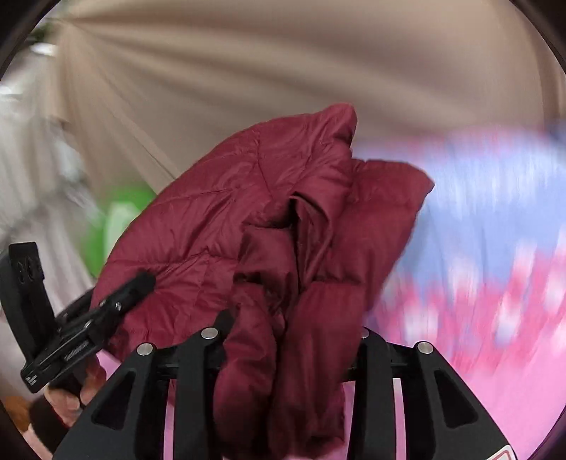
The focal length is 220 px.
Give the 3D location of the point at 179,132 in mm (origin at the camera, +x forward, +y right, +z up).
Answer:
(440, -258, 259)

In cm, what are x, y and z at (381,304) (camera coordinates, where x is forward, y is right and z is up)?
(22.7, 11.0, -7.6)

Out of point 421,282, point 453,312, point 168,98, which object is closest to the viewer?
point 453,312

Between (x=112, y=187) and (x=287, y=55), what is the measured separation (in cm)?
73.1

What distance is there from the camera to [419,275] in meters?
0.22

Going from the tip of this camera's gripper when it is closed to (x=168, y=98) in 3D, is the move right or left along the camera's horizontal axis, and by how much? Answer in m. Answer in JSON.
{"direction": "left", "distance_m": 0.268}

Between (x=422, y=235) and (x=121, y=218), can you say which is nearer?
(x=422, y=235)

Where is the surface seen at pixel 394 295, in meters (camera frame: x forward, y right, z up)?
(0.223, 0.126, -0.065)

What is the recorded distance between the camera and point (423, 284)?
0.21 meters

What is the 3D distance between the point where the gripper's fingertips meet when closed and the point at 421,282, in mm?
177

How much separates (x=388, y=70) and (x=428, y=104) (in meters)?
0.10

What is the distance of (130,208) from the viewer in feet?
1.83

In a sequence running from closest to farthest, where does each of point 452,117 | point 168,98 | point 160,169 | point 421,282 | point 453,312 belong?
point 453,312
point 421,282
point 452,117
point 168,98
point 160,169

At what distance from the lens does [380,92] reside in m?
0.28

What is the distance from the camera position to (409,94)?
26.9cm

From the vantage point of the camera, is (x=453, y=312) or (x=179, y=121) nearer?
(x=453, y=312)

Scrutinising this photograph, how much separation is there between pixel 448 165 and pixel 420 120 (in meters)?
0.10

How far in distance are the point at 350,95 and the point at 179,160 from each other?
0.44 m

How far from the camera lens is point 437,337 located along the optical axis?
6.58 inches

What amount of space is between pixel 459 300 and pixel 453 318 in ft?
0.07

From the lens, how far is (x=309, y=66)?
0.916ft

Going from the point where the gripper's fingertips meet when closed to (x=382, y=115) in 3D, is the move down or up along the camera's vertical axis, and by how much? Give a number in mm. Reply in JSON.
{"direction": "up", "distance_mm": 256}

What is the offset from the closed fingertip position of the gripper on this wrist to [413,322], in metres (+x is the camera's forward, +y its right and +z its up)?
(0.065, 0.137, -0.054)

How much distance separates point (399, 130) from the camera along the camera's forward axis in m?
0.33

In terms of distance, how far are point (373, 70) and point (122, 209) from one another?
0.74 m

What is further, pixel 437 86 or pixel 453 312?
pixel 437 86

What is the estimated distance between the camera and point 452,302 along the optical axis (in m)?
0.18
